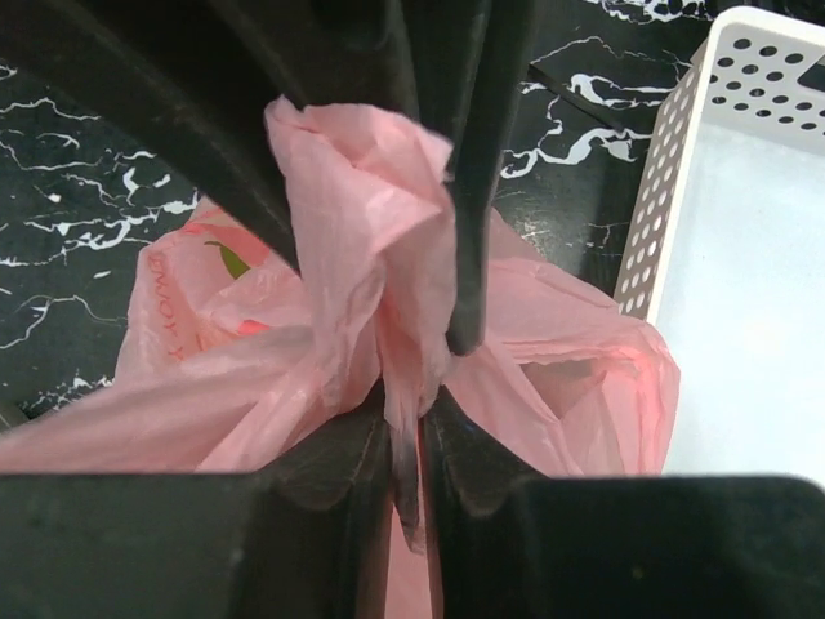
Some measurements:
Given the gripper's current pointing direction, how far ahead of the fingertips is the basket at (798,276)? Round it. Use a full sentence.
Answer:
The remaining forward travel before the fingers are even with the basket at (798,276) is 17 centimetres.
Measure the sideways offset of the basket at (798,276) from the jaws. Round it. Use a full sentence.
Answer:
With respect to the gripper tips, the lateral displacement of the basket at (798,276) is 25 centimetres right.
